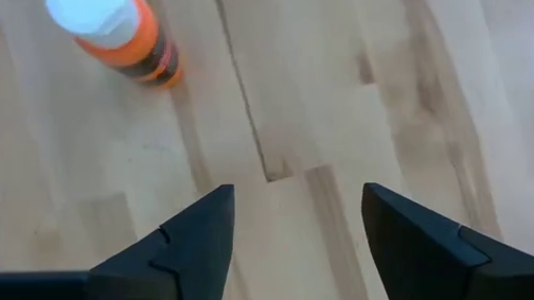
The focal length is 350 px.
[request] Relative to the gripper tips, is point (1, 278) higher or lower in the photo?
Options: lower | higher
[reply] lower
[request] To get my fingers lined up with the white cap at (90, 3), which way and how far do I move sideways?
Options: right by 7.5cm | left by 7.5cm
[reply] left by 7.5cm
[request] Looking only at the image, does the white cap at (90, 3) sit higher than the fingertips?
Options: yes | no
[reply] yes
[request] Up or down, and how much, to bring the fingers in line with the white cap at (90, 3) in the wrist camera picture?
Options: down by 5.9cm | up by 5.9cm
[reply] up by 5.9cm
